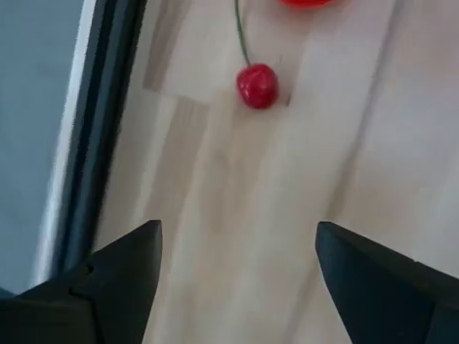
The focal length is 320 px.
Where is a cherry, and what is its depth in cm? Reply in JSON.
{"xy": [257, 87], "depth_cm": 16.0}
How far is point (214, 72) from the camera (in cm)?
18.3
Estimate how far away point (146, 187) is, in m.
0.201
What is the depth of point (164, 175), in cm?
19.7
